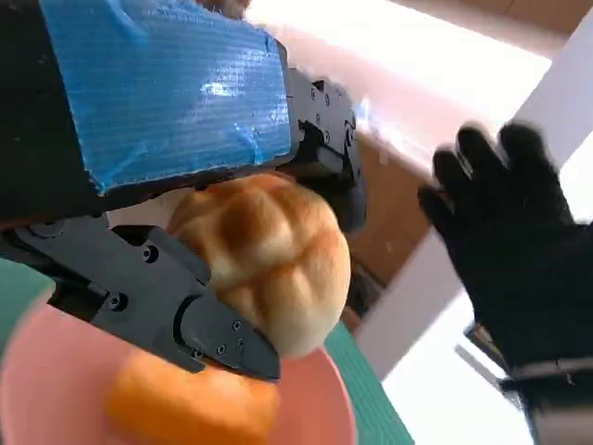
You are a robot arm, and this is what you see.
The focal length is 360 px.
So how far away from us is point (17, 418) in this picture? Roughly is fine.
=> approx. 15cm
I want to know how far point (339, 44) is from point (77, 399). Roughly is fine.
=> approx. 228cm
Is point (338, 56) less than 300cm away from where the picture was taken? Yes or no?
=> yes
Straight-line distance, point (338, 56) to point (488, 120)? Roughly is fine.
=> approx. 98cm
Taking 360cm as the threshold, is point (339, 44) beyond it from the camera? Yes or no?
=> no
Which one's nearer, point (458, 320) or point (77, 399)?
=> point (77, 399)
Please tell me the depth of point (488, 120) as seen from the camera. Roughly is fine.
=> approx. 155cm
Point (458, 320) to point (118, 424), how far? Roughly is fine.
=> approx. 85cm
